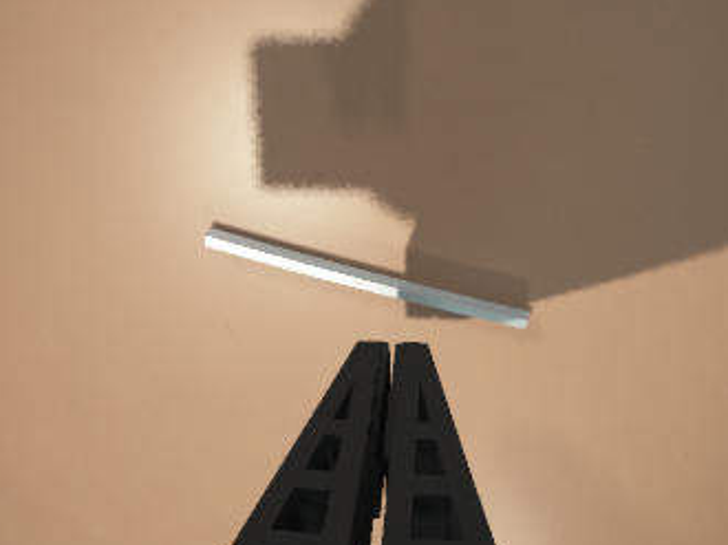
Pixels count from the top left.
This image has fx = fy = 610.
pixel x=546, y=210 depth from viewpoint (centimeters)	12.0
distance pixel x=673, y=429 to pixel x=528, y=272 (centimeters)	6.7
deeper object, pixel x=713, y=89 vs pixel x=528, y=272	pixel x=528, y=272
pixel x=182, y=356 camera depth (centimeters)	15.3
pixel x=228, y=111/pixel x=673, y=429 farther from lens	pixel x=673, y=429
